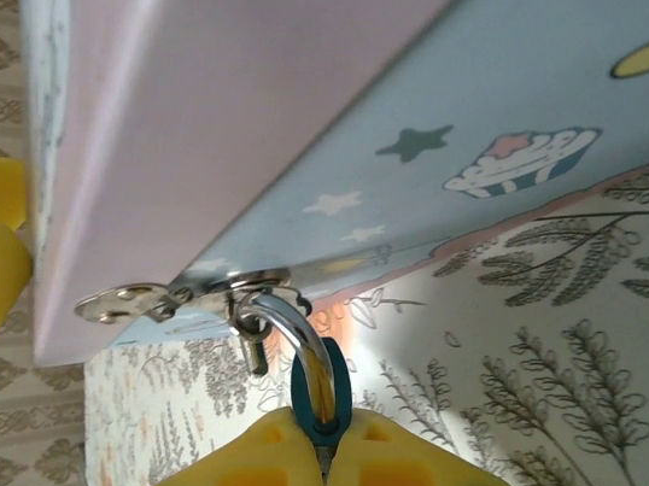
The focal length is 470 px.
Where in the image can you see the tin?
[291, 115]

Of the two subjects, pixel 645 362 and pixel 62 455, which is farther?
pixel 62 455

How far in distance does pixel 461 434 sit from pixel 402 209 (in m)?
0.06

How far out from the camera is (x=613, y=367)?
73 millimetres

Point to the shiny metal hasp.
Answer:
(134, 298)

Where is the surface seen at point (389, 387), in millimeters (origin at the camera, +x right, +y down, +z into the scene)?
(16, 36, 116)

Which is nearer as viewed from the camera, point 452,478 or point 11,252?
point 452,478

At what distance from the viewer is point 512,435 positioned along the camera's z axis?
88mm

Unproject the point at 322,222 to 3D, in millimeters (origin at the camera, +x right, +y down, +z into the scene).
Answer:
(0, -3, 68)

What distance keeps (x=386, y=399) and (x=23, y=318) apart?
2.212 feet

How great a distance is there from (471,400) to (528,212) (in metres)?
0.04

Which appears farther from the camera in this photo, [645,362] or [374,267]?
[374,267]

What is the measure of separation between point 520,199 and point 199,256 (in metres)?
0.05

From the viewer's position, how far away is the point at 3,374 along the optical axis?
624mm

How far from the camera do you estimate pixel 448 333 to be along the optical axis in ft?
0.33

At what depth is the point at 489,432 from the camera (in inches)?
3.62

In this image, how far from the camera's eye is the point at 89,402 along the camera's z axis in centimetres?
56.0

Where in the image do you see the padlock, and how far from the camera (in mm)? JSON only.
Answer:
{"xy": [321, 390], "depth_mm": 85}

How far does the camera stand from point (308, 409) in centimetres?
8.6

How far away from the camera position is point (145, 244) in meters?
0.06
